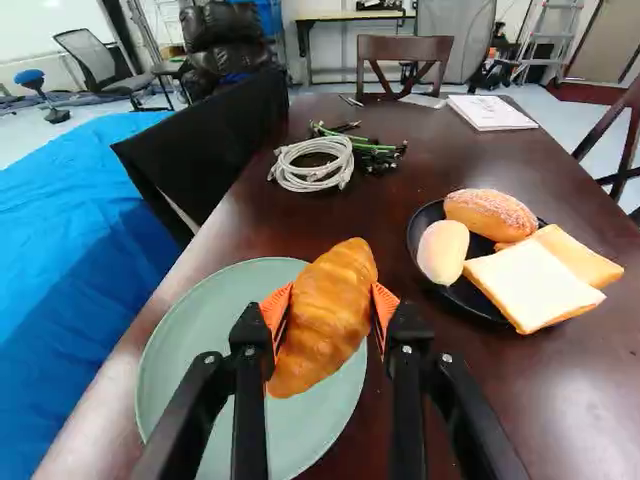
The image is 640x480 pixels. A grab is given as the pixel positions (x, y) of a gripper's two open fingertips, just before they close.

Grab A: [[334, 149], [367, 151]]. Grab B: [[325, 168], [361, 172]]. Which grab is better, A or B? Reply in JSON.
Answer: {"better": "B", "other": "finger_hits_object"}

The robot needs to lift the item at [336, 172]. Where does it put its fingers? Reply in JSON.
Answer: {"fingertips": [[270, 160], [298, 165]]}

